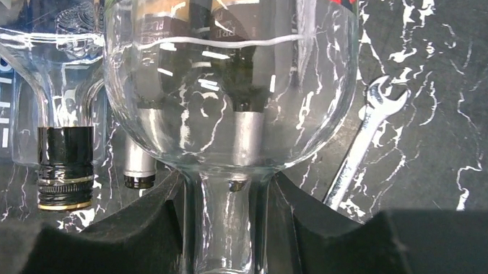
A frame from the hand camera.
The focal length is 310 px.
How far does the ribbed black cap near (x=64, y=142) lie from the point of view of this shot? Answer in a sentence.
The ribbed black cap near (x=64, y=142) is at a depth of 6.7 in.

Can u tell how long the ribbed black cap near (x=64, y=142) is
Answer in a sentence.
End to end, the ribbed black cap near (x=64, y=142) spans about 1.8 in.

